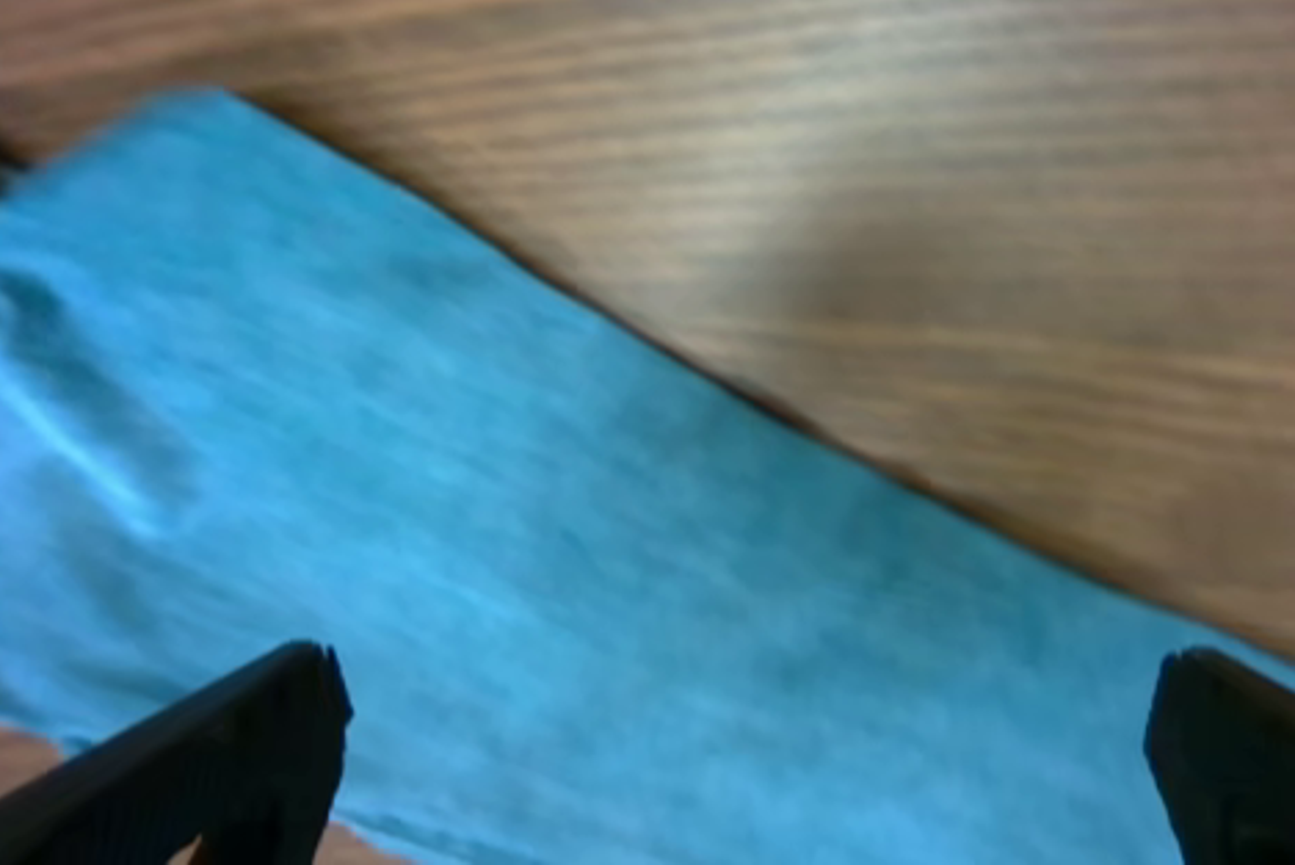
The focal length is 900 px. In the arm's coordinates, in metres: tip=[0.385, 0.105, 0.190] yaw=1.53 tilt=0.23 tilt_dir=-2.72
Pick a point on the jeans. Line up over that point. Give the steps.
Jeans: at (423, 534)
Spot straight below the gripper: (813, 336)
Error right in the picture ≈ -0.134 m
Error up in the picture ≈ -0.074 m
Picture right, in the arm's axes = (cos(yaw), sin(yaw)) = (cos(1.53), sin(1.53)) = (0.041, 0.999)
Picture up, in the arm's axes = (-sin(yaw), cos(yaw)) = (-0.999, 0.041)
Move = error right × picture right + error up × picture up = -0.134 × (0.041, 0.999) + (-0.074) × (-0.999, 0.041) = (0.068, -0.137) m
Goal = tip + move = (0.385, 0.105) + (0.068, -0.137) = (0.453, -0.032) m
Length of the move = √(0.068² + (-0.137)²) = 0.153 m
Lined up before moving (within 0.02 m)? 0.153 ≥ 0.02, so no
